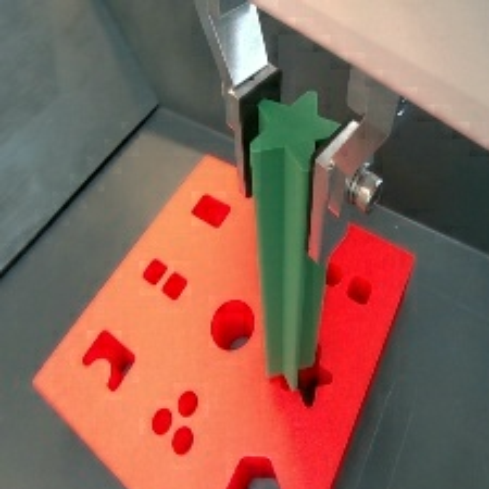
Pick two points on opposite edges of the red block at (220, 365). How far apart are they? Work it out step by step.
Actual size ≈ 23.0 cm
Opposite edges: (92, 303), (350, 428)
Size in pixels = √((350 − 92)² + (428 − 303)²) = 287 px
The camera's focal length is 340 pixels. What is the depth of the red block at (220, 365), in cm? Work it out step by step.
Depth = focal length × actual size ÷ size in pixels = 340 × 23.0 ÷ 287 = 27.2 cm
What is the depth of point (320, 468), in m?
0.22
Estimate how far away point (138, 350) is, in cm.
27.3
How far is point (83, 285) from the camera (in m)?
0.37
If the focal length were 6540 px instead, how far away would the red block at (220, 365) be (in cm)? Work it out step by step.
Depth = focal length × actual size ÷ size in pixels = 6540 × 23.0 ÷ 287 = 524.1 cm
